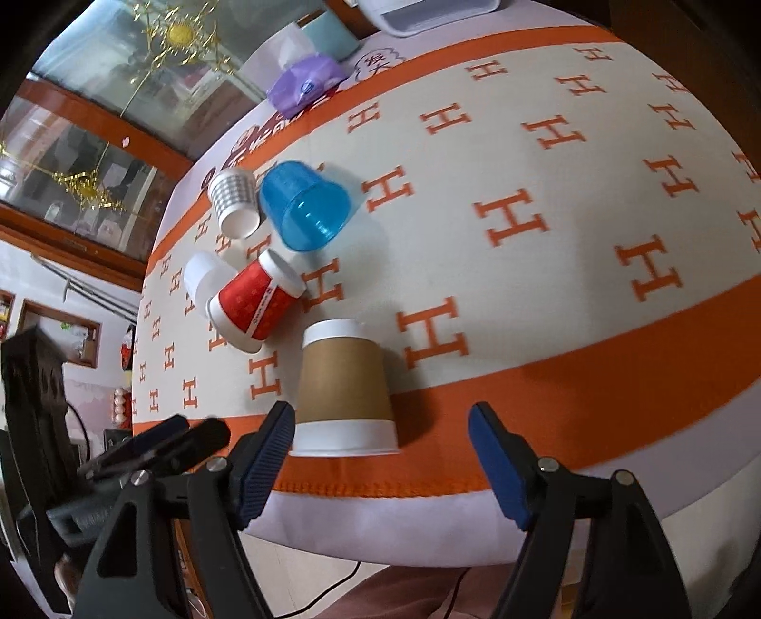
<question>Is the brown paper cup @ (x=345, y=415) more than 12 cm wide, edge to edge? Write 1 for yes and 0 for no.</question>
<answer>0</answer>
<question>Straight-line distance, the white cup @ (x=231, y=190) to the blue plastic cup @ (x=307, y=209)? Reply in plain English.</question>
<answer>approx 16.2 cm</answer>
